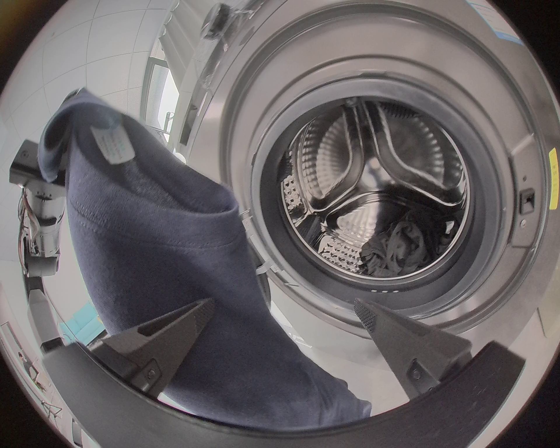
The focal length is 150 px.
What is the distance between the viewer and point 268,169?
20.6 centimetres

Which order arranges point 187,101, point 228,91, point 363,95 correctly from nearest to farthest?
point 363,95 < point 228,91 < point 187,101

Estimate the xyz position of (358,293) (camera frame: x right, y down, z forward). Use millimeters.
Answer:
(144, 130, 248)

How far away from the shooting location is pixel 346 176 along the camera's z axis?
39.8 centimetres

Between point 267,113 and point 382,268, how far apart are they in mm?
329

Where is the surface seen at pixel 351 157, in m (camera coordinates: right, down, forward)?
(0.191, -0.176, 0.363)

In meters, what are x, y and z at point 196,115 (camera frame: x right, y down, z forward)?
(-0.146, -0.186, 0.206)

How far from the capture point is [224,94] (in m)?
0.155

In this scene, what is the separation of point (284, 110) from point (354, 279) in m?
0.304

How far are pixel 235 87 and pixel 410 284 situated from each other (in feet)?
1.258

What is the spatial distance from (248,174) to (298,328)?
1.523 feet

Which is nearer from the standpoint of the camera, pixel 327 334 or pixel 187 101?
pixel 187 101

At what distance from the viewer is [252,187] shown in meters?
0.221

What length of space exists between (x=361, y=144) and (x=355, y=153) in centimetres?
3.0

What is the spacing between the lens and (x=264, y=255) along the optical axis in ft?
1.013

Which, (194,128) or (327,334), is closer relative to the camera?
(194,128)

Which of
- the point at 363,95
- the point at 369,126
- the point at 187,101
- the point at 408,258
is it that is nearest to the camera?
the point at 363,95

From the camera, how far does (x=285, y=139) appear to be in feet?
0.558

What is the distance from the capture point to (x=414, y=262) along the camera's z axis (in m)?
0.226

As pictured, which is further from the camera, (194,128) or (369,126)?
(369,126)

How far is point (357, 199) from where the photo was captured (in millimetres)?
421

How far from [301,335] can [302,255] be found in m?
0.357

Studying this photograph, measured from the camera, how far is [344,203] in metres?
0.458
